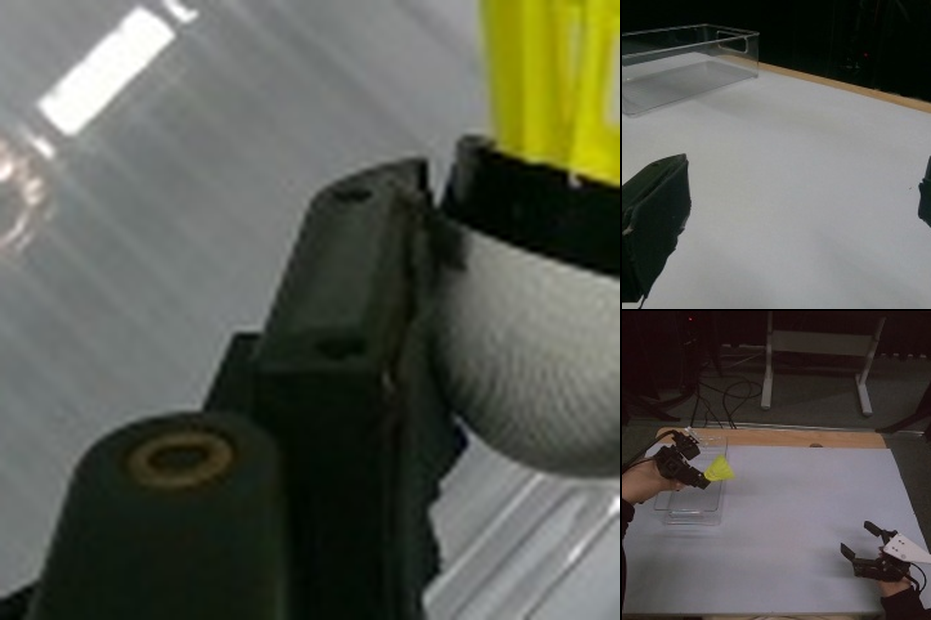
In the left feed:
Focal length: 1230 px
Q: How far into the scene is the white rounded cork at [583, 358], counting from the camera, in centimeters? No need to be exact.
A: 9 centimetres
Q: How far into the scene is the spot at [363, 70], counting from the camera, in centimeters? No need to be exact.
A: 26 centimetres
Q: How far into the scene is the spot at [555, 256], counting from the camera, in centimeters? No need to be exact.
A: 9 centimetres
